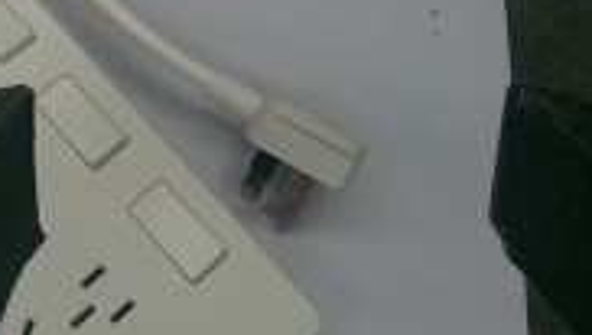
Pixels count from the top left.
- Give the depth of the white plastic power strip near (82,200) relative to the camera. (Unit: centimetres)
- 20.1 cm
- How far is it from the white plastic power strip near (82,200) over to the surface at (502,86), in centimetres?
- 16.2 cm
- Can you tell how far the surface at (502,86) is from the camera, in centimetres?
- 27.5 cm
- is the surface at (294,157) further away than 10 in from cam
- no
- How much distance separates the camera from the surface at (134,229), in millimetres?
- 203 mm
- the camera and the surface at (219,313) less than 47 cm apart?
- yes
